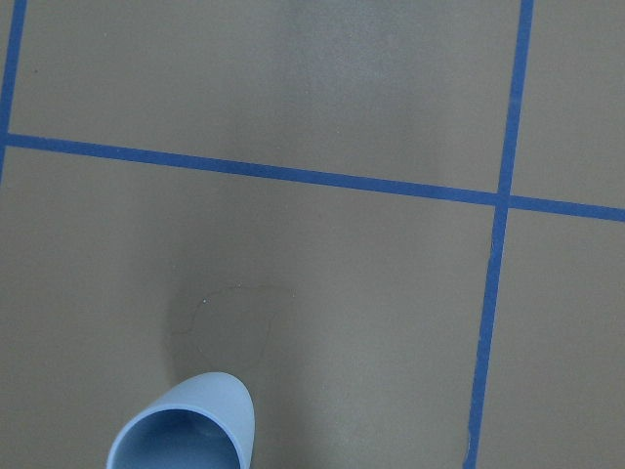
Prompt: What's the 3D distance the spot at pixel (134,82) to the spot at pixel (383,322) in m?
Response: It comes to 0.278 metres.

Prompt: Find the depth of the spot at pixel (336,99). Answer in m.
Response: 0.361 metres, roughly.

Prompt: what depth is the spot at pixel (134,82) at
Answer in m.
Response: Looks like 0.361 metres.

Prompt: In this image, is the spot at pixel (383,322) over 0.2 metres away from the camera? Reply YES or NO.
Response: YES

